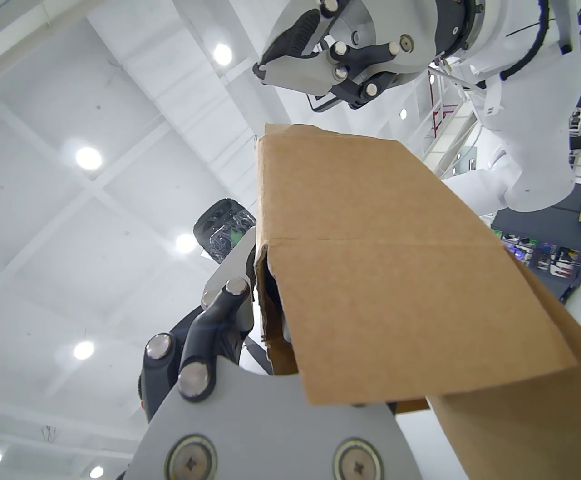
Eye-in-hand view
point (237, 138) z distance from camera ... 178.5 in
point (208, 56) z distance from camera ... 165.1 in
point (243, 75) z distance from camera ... 169.3 in
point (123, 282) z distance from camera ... 184.2 in
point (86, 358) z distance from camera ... 170.1 in
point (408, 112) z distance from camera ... 236.6 in
